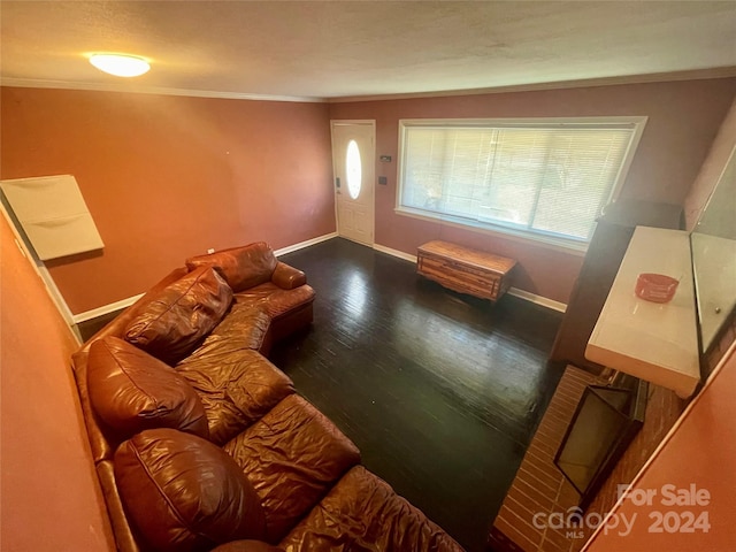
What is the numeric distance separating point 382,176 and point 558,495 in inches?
166

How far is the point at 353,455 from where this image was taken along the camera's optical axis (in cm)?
153

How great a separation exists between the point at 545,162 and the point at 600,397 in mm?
2746

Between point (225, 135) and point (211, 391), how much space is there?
334cm

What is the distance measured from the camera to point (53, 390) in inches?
42.4

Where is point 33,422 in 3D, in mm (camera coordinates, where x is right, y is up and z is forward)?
(-877, -385, 757)

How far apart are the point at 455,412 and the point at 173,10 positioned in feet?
8.89

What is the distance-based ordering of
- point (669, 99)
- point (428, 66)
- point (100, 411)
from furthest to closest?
point (669, 99) > point (428, 66) > point (100, 411)

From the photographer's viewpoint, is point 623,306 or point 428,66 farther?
point 428,66

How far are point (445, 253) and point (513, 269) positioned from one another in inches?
33.4

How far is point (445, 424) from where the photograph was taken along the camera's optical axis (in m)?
2.13

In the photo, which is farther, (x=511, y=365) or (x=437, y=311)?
(x=437, y=311)

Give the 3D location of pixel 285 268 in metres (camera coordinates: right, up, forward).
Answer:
(-0.89, 0.08, 3.11)

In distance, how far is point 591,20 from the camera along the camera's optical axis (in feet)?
3.60

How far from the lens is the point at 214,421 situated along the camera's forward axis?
5.46 feet

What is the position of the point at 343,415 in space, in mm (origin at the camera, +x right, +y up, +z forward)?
(-188, -1064, 2197)

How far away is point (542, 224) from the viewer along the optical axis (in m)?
3.43

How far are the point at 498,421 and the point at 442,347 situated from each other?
2.76 ft

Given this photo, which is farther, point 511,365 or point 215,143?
point 215,143

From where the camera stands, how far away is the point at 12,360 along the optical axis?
82cm

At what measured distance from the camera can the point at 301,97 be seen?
14.0 feet

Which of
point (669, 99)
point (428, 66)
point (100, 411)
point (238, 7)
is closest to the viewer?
point (238, 7)

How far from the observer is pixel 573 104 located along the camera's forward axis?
9.21 feet
